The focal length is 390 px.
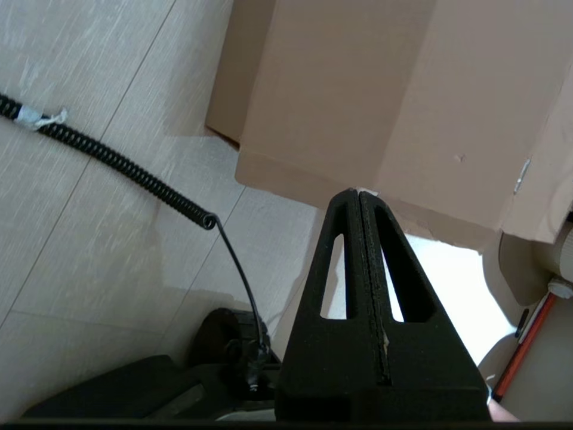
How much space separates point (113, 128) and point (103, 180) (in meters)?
0.070

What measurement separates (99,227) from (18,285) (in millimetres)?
120

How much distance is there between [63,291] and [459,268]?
924 mm

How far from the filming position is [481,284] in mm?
1138

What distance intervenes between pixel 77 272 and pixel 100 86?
251mm

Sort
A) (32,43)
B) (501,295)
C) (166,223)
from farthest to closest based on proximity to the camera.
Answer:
(501,295) → (166,223) → (32,43)

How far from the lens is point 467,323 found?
3.861 feet

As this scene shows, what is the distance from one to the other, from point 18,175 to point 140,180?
13.4 centimetres

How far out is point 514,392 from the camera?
1.481m

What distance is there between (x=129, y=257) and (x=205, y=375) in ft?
0.724

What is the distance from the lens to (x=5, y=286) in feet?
1.724

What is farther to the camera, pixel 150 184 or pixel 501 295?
pixel 501 295

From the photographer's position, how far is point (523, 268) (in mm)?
1252

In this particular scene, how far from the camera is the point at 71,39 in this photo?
1.543ft

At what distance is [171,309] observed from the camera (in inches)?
25.19

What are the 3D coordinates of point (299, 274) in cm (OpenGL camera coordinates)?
(2.7, -11.2, -73.5)

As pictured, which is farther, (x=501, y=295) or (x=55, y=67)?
(x=501, y=295)

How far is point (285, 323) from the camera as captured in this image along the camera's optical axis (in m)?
0.762

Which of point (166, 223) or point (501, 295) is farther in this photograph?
point (501, 295)

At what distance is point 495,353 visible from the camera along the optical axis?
1.376m

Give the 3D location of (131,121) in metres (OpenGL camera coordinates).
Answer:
(-0.200, 0.121, -0.526)

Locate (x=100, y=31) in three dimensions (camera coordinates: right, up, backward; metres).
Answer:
(-0.217, 0.216, -0.479)

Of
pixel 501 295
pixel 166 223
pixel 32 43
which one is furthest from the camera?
pixel 501 295
